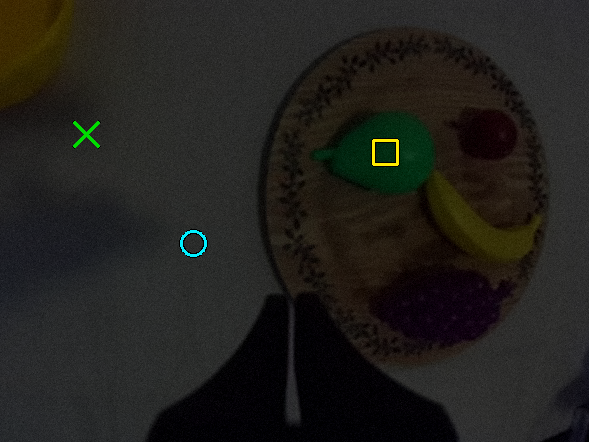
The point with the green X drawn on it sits 13.3 in from the camera.
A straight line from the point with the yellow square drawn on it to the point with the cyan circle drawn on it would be 6.7 in long.
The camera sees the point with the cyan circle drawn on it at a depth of 14.4 in.
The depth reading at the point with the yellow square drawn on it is 13.9 in.
